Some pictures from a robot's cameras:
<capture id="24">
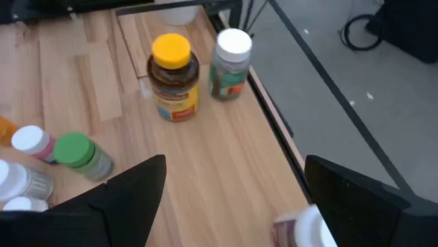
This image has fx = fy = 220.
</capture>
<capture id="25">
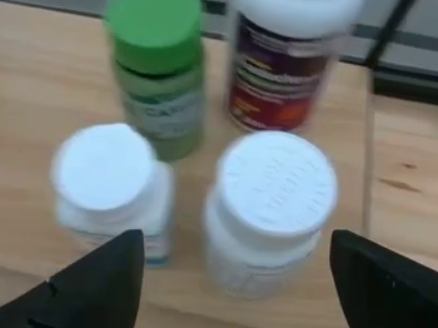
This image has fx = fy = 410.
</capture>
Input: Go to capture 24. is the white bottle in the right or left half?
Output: Left.
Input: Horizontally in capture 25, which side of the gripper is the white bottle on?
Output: Left.
